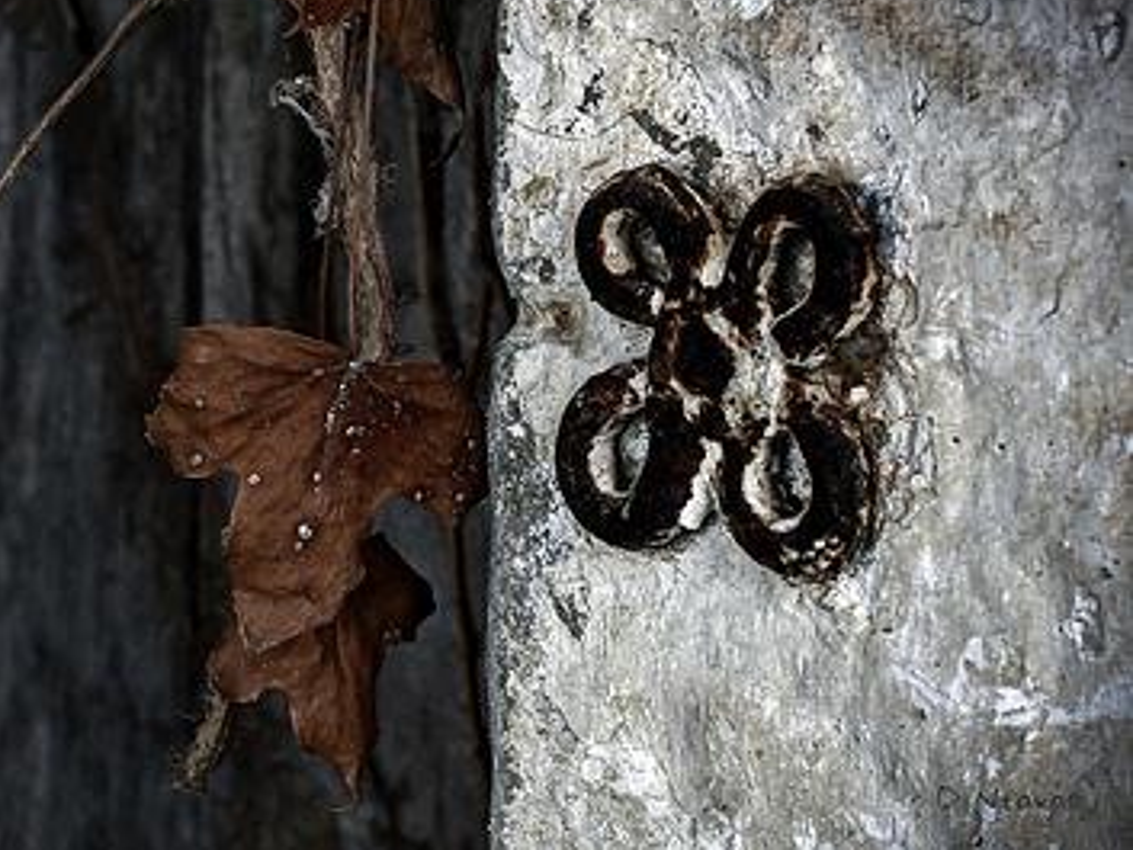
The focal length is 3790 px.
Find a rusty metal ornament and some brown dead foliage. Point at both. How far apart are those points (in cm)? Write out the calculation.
Rusty metal ornament: at (726, 373), depth ≈ 93.4 cm
Brown dead foliage: at (316, 508), depth ≈ 103.6 cm
Gap across the image ≈ 10.8 cm
Depth gap = 103.6 - 93.4 = 10.2 cm
Total distance = √(gap across the image² + depth gap²) = √(10.8² + 10.2²) = 14.9 cm
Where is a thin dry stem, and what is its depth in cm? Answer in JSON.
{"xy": [354, 194], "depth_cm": 108.8}
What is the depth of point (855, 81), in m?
0.917
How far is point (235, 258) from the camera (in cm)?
142.4
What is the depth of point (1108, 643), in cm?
87.6
